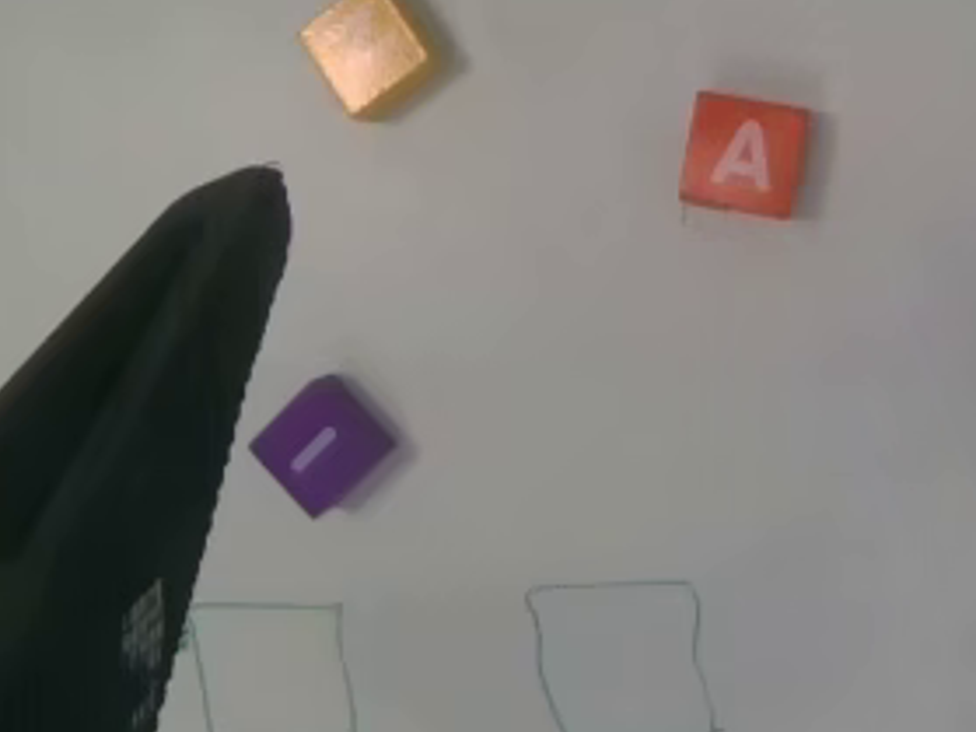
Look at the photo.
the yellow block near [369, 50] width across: 1 inch.
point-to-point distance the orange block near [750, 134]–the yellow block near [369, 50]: 4 inches.
